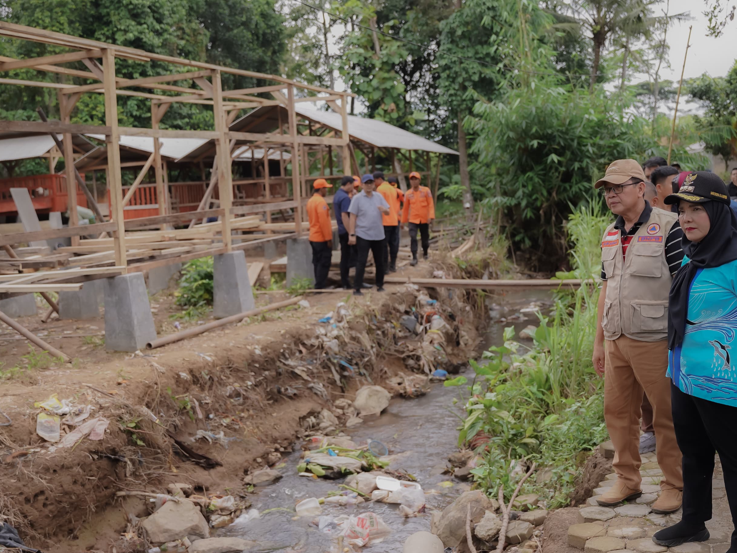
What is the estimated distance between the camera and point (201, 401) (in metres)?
7.62

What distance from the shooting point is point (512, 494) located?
19.3 feet

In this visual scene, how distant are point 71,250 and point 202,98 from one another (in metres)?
3.36

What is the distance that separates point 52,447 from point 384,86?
21024 mm

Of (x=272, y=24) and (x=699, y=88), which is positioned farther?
(x=699, y=88)

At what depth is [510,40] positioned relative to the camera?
20.8m

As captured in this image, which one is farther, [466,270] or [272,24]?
[272,24]

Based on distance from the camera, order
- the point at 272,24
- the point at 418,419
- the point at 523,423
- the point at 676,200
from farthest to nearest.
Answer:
the point at 272,24, the point at 418,419, the point at 523,423, the point at 676,200

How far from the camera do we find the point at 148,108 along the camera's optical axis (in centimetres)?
2374

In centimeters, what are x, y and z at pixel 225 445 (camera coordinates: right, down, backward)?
(-136, 161, -755)

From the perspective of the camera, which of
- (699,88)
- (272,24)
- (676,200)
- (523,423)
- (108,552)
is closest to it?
(676,200)

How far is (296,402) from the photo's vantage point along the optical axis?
8953 millimetres

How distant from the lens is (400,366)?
1085cm

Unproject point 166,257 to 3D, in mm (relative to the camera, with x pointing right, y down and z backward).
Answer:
(-2376, -225, -9378)

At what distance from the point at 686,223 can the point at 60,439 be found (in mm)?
4681

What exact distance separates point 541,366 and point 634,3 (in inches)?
872

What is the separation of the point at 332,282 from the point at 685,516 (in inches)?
343

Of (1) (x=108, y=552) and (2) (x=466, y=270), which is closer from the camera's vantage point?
(1) (x=108, y=552)

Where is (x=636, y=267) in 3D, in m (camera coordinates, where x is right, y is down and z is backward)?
(1.35, -0.04, -4.18)

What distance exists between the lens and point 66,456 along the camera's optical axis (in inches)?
232

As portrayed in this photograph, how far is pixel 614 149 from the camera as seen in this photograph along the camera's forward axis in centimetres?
1599

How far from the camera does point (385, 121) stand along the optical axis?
24659 mm

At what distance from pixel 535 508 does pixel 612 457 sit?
64 cm
